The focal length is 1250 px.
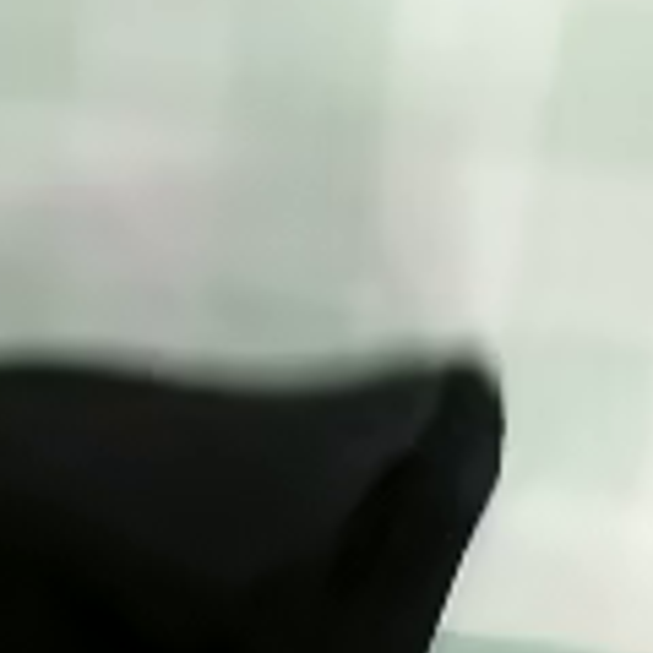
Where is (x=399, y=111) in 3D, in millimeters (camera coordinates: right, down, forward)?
(18, -53, 320)

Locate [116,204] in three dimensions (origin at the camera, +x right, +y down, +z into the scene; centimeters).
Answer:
(-5.5, -3.2, 32.7)

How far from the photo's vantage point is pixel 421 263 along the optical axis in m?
0.328

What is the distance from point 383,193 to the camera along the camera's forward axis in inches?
12.78

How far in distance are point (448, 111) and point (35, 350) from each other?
4.89 inches

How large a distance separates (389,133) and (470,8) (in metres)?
0.034

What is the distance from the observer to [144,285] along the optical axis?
33.1cm

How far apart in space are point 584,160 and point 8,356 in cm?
15.7

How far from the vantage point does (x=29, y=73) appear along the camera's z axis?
1.055 ft

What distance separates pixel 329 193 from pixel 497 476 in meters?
0.087

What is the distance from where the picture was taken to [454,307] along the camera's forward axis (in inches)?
12.96

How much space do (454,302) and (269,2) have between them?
0.290ft

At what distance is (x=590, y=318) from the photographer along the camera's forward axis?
329 mm

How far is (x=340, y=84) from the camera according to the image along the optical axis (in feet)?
1.049

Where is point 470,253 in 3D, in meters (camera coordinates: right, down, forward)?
(0.036, -0.018, 0.327)

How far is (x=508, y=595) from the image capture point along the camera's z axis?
341 mm

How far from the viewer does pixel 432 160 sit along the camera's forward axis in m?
0.323

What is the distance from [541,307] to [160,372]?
10.0 centimetres
